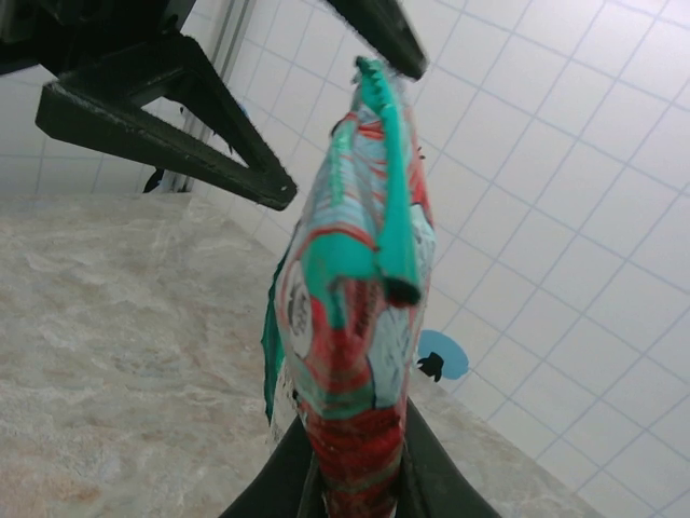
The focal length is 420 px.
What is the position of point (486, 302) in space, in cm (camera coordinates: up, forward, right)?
(-6.0, 58.4, 19.1)

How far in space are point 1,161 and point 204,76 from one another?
1.881 ft

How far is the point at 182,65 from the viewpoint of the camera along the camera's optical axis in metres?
0.156

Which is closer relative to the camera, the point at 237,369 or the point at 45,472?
the point at 45,472

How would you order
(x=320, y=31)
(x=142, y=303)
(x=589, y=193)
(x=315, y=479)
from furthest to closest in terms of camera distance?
(x=320, y=31) → (x=589, y=193) → (x=142, y=303) → (x=315, y=479)

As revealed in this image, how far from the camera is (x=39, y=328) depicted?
0.382m

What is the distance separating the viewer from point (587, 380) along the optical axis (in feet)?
1.762

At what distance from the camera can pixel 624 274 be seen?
50.2 cm

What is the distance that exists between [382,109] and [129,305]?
46.3cm

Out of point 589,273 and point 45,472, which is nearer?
point 45,472

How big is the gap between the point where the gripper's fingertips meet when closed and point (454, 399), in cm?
54.2

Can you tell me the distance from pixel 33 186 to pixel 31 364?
0.375 meters

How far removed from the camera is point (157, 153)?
0.132 meters

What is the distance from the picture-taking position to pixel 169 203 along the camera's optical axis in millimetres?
702

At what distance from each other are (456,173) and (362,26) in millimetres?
500

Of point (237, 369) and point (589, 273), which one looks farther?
point (589, 273)

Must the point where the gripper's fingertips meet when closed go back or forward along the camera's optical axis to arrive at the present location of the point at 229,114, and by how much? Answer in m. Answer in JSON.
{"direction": "forward", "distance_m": 0.062}

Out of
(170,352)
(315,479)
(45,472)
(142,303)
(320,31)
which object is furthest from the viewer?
(320,31)

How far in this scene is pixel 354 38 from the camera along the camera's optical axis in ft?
2.023

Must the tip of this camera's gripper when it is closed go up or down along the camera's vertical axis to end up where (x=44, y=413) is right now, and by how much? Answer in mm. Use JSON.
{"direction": "down", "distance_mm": 84}

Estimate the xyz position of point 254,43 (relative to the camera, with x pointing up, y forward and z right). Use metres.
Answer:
(0.361, 0.700, -0.157)

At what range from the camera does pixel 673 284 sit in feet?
1.575

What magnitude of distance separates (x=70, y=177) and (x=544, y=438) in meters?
0.794

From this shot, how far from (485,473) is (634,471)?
0.202 m

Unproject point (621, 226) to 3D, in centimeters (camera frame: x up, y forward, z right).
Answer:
(4.0, 49.6, 32.3)

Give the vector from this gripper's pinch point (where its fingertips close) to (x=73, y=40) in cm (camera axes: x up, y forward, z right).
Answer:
(10.5, 3.8, -9.0)

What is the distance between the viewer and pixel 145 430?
1.135ft
